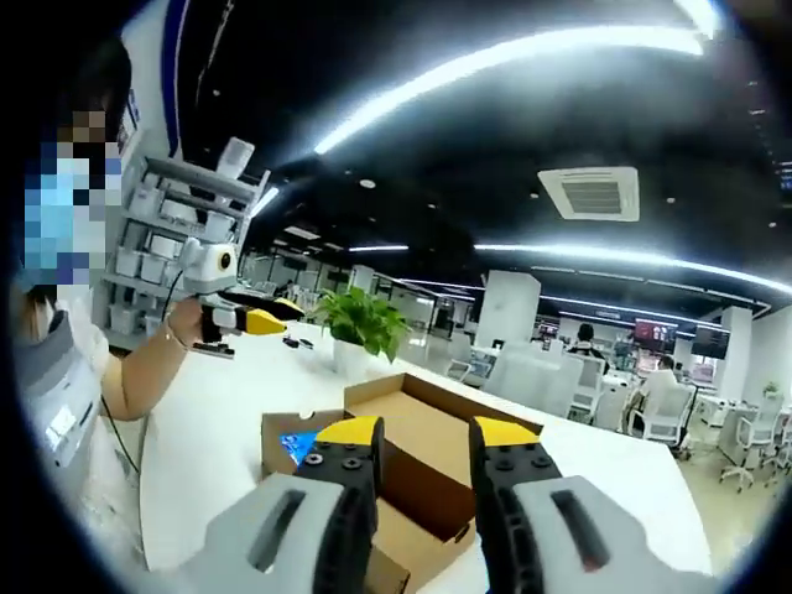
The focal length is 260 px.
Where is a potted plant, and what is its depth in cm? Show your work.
Location: (364, 324)
Edge pixels: (352, 287), (374, 355)
Span in pixels = sqrt((374 - 352)^2 + (355 - 287)^2) = 71 px
Real span ≈ 25.2 cm
Depth = focal length * real span / span in pixels = 260 * 25.2 / 71 = 92.3 cm
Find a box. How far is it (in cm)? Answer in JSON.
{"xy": [425, 504], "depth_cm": 27.0}
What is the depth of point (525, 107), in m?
1.442
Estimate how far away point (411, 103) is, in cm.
172.9
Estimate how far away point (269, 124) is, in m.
2.122
